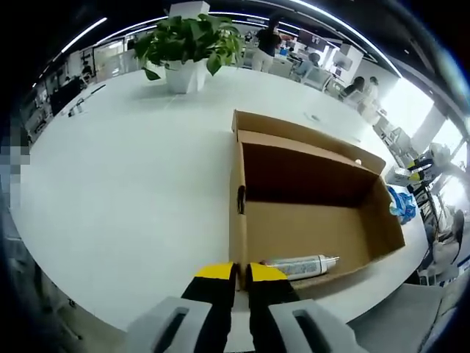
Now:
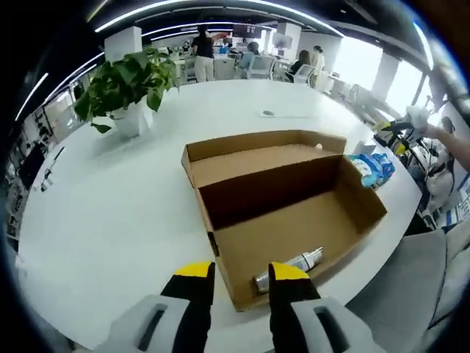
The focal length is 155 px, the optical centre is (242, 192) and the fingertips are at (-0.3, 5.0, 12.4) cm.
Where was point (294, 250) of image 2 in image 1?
[313, 248]
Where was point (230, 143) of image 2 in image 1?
[277, 125]
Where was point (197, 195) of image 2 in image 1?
[239, 149]
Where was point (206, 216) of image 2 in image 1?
[243, 171]
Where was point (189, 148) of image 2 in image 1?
[237, 113]
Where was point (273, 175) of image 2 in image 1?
[314, 165]
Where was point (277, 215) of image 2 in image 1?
[305, 209]
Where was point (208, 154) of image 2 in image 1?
[254, 127]
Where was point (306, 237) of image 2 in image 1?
[325, 241]
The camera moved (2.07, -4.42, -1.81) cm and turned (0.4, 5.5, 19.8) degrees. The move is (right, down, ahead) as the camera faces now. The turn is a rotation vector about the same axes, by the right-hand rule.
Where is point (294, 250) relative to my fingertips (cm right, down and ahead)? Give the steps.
Same point in image 1: (313, 248)
Lens distortion: too large to triangulate
Estimated depth ≈ 23.8 cm
Right of the camera ≈ 8.7 cm
Down from the camera ≈ 9.8 cm
From the fingertips = (right, down, depth) − fingertips = (8.7, 9.8, 23.8) − (-0.3, 5.0, 12.4) = (9.0, 4.8, 11.4) cm
Between the fingers? no
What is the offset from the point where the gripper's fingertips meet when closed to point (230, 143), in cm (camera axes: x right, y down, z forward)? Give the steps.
Same point in image 1: (277, 125)
Lens distortion: too large to triangulate
Estimated depth ≈ 33.5 cm
Right of the camera ≈ -2.7 cm
Down from the camera ≈ -11.0 cm
From the fingertips = (right, down, depth) − fingertips = (-2.7, -11.0, 33.5) − (-0.3, 5.0, 12.4) = (-2.4, -16.0, 21.1) cm
Between the fingers? no
